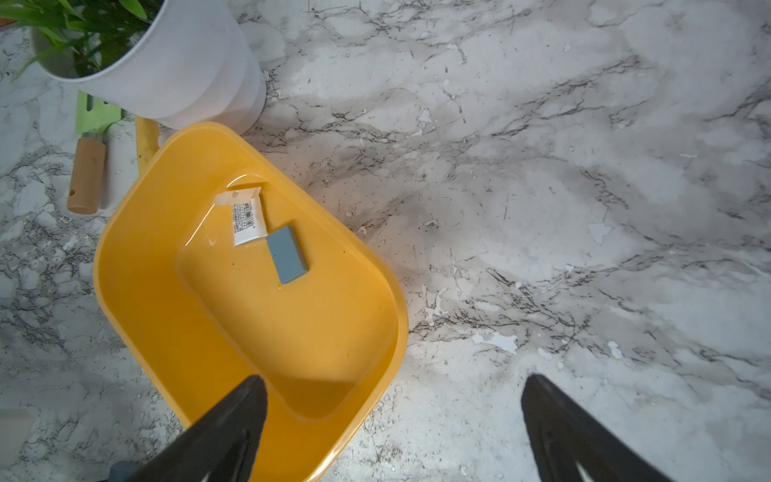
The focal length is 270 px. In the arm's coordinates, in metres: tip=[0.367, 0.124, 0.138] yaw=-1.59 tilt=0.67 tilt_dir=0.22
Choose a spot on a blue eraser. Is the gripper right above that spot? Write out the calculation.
Blue eraser: at (287, 256)
Going straight down, the gripper lands at: (417, 336)
Gap right in the image: about -0.114 m
Gap up in the image: about 0.061 m
Image right, in the arm's axes = (cos(yaw), sin(yaw)) = (cos(-1.59), sin(-1.59)) = (-0.019, -1.000)
Image up, in the arm's axes = (-sin(yaw), cos(yaw)) = (1.000, -0.019)
Move = gap right * image right + gap up * image up = -0.114 * (-0.019, -1.000) + 0.061 * (1.000, -0.019) = (0.063, 0.113) m
Target = tip + move = (0.367, 0.124) + (0.063, 0.113) = (0.430, 0.237) m
Length of the move = sqrt(0.063^2 + 0.113^2) = 0.129 m
Lined up (within 0.02 m)? 0.129 >= 0.02, so no
